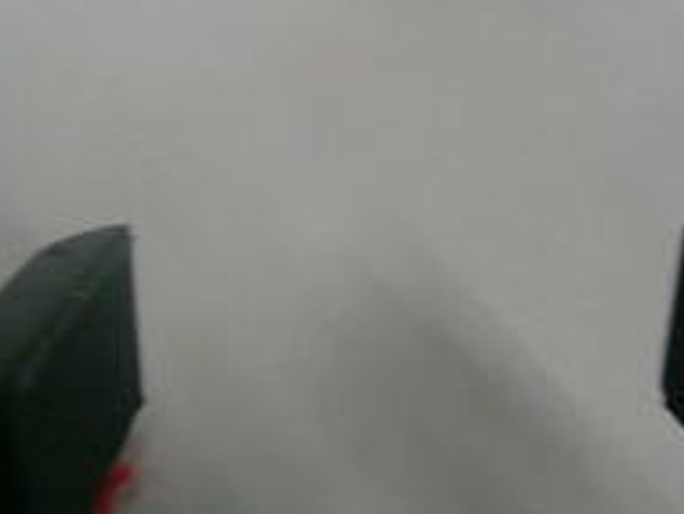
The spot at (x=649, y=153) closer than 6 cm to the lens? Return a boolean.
false
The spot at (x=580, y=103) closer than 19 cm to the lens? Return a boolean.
true
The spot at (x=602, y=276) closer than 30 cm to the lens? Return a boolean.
true
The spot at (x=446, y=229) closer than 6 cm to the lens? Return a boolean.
false
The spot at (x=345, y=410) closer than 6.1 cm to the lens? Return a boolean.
false
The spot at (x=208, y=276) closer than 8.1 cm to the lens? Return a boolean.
false
